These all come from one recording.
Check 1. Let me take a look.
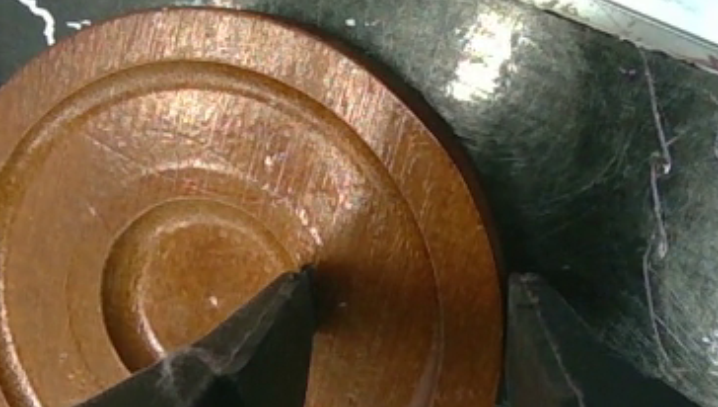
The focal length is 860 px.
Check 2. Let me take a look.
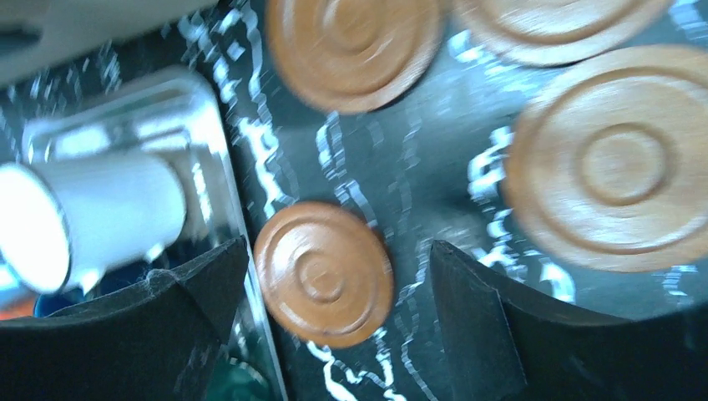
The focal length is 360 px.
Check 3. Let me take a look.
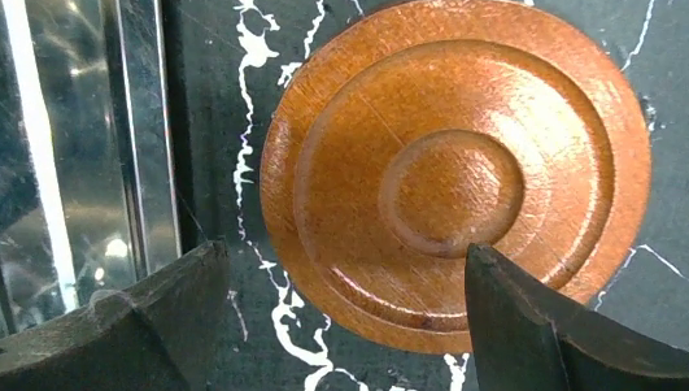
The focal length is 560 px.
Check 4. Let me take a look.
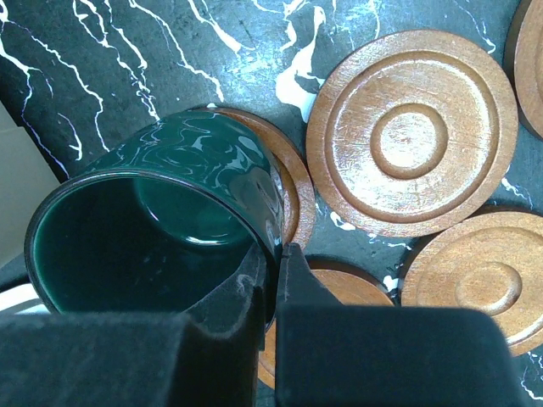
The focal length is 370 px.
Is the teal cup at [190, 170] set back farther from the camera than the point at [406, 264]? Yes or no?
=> No
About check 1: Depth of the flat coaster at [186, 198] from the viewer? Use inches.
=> From where the picture was taken, the flat coaster at [186, 198] is about 6.1 in away.
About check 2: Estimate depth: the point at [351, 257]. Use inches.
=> From where the picture was taken, the point at [351, 257] is about 9.7 in away.
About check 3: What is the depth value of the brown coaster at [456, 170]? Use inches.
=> The brown coaster at [456, 170] has a depth from the camera of 5.9 in.
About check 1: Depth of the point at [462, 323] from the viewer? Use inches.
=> The point at [462, 323] sits 5.6 in from the camera.
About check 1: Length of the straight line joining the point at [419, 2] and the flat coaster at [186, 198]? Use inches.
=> A straight line from the point at [419, 2] to the flat coaster at [186, 198] would be 2.1 in long.
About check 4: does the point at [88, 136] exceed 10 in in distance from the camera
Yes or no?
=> No
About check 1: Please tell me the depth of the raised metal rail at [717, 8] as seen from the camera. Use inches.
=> The camera sees the raised metal rail at [717, 8] at a depth of 5.7 in.
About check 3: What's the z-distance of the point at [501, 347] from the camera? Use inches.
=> From where the picture was taken, the point at [501, 347] is about 4.1 in away.
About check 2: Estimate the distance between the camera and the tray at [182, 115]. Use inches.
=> Judging by eye, the tray at [182, 115] is 11.2 in from the camera.
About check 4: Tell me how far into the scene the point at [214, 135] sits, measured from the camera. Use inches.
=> Relative to the camera, the point at [214, 135] sits at a depth of 5.5 in.
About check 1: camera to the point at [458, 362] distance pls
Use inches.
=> The point at [458, 362] lies at roughly 5.7 in from the camera.
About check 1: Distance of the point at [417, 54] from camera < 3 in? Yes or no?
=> No
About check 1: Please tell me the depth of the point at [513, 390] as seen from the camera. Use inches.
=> The point at [513, 390] has a depth from the camera of 4.7 in.
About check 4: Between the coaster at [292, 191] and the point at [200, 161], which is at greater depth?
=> Between the coaster at [292, 191] and the point at [200, 161], the greater distance from the camera belongs to the coaster at [292, 191].
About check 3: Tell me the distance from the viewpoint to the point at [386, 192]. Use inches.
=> The photo places the point at [386, 192] at a depth of 6.0 in.
